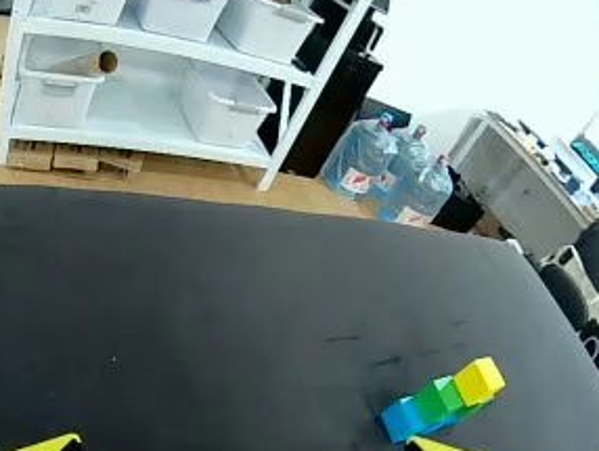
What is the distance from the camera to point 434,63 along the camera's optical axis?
2400mm

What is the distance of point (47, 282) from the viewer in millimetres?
300

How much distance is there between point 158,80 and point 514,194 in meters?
2.608

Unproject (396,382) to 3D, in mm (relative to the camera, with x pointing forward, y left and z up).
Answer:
(409, -99, -152)

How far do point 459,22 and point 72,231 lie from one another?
250.5 centimetres

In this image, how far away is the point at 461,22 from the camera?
2.247 metres

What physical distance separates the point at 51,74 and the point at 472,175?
2820mm

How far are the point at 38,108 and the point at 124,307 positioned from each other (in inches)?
50.94

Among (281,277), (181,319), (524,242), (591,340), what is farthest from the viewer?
(524,242)

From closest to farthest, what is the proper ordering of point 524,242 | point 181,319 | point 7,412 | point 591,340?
1. point 7,412
2. point 181,319
3. point 591,340
4. point 524,242

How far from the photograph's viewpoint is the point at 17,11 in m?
1.010

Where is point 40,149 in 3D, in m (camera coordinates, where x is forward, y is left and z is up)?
(1.379, 0.914, 0.299)

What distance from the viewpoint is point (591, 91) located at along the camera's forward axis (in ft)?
9.159

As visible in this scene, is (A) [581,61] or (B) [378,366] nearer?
(B) [378,366]

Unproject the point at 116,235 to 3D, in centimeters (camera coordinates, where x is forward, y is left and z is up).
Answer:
(37.4, 16.4, -0.7)

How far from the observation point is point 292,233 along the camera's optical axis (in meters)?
0.506

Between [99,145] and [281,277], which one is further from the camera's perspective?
[99,145]

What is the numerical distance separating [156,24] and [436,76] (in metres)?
1.758

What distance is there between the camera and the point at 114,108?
61.43 inches

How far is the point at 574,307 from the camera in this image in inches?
57.39

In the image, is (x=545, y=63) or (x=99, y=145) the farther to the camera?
(x=545, y=63)

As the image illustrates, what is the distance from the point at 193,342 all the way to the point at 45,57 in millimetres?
1402

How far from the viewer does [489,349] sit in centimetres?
54.7
